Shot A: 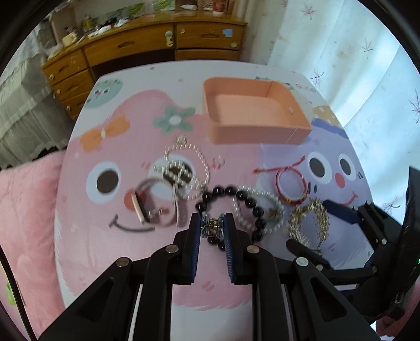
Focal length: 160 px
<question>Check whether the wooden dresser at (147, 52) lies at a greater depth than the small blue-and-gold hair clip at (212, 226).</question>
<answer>yes</answer>
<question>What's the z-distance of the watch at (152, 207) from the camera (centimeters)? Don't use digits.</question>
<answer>twenty centimetres</answer>
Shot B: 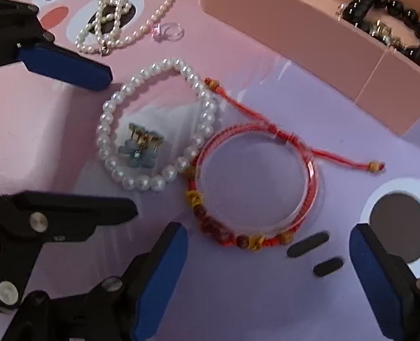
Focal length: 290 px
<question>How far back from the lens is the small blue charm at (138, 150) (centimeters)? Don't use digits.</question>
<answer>fourteen centimetres</answer>
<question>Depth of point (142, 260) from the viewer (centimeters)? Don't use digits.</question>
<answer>nine centimetres</answer>
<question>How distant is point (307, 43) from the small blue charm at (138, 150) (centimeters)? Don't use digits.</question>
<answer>eleven centimetres</answer>
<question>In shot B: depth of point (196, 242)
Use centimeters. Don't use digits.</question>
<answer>thirteen centimetres</answer>
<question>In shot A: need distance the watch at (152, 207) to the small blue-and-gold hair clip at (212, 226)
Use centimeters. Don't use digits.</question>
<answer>eleven centimetres</answer>
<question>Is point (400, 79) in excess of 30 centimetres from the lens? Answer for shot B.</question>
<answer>no</answer>
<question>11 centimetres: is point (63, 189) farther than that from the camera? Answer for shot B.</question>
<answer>yes</answer>
